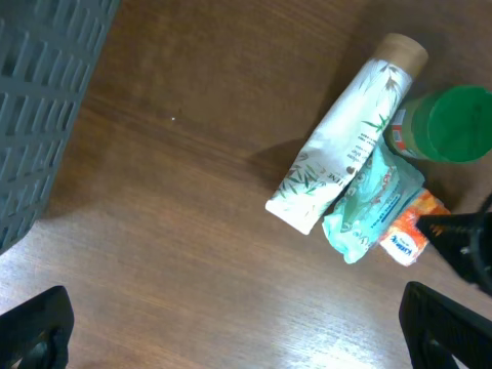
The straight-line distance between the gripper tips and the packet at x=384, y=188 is 0.272 meters.
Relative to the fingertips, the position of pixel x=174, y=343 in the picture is lower.
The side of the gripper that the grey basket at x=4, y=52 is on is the left.
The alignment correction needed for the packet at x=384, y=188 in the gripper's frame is 0.143 meters to the right and 0.073 meters down.
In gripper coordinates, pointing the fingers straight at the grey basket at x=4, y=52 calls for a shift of 0.124 meters to the left and 0.058 meters up.
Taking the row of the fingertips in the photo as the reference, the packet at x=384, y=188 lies above it.
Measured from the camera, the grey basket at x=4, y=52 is 0.176 meters away.
